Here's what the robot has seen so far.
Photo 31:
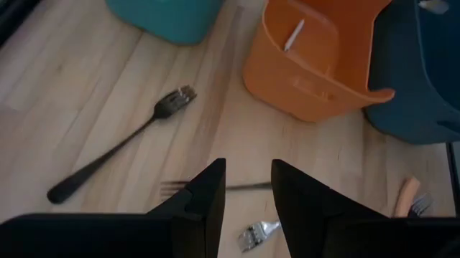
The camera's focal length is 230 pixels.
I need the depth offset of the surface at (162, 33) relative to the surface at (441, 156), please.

-12.0cm

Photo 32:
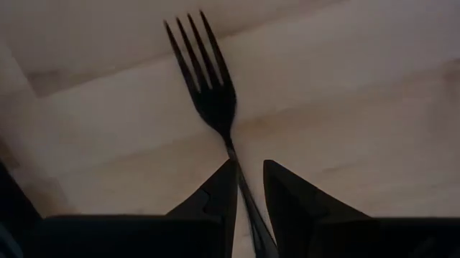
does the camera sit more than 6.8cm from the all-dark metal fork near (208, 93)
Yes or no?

yes

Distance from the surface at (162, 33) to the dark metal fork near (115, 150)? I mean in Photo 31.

17.1cm

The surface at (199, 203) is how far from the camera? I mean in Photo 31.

6.4cm

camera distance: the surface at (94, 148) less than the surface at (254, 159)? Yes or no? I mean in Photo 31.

yes

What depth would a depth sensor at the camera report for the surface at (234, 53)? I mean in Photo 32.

12.8cm

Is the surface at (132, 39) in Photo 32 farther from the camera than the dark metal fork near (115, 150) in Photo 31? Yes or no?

no

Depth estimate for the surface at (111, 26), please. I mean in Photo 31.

32.3cm

